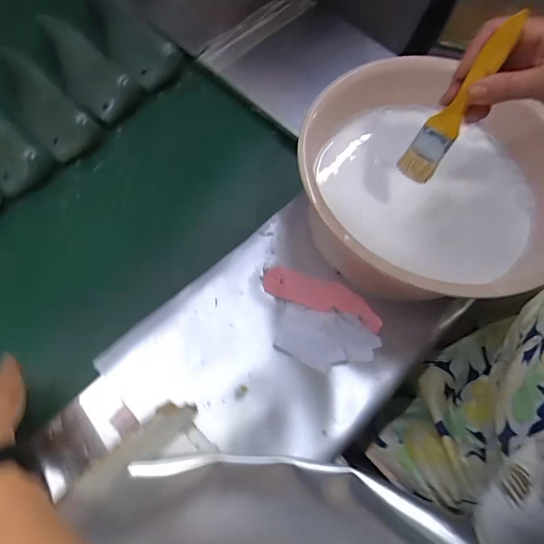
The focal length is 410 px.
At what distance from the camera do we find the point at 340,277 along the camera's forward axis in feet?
1.790

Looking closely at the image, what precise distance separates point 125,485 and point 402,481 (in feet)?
1.018

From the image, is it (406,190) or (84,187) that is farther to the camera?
(84,187)

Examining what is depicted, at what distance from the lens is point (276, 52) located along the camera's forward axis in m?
0.731

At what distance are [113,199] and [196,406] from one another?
0.364 m

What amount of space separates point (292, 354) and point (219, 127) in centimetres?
38.7

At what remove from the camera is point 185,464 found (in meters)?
0.415

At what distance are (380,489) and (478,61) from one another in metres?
0.401

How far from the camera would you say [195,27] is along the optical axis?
86.5cm

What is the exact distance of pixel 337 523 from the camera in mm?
423

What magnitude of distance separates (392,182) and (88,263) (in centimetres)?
49.0

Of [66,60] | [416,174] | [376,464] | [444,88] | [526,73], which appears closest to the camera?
[526,73]

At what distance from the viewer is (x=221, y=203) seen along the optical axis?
0.702 meters

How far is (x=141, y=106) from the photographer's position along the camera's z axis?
0.647m

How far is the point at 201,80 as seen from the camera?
68.1cm

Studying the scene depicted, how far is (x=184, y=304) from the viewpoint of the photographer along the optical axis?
19.93 inches

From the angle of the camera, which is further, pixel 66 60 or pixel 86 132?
pixel 66 60

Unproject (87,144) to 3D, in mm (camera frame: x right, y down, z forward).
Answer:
(-284, -196, 594)

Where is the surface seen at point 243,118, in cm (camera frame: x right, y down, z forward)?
(-5.1, -24.9, 66.9)

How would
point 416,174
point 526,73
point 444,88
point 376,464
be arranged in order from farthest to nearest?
point 444,88 > point 376,464 > point 416,174 > point 526,73

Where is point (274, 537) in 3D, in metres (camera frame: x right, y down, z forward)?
(-0.001, 0.266, 0.419)

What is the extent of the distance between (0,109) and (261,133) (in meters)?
0.395

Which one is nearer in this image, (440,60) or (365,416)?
(365,416)
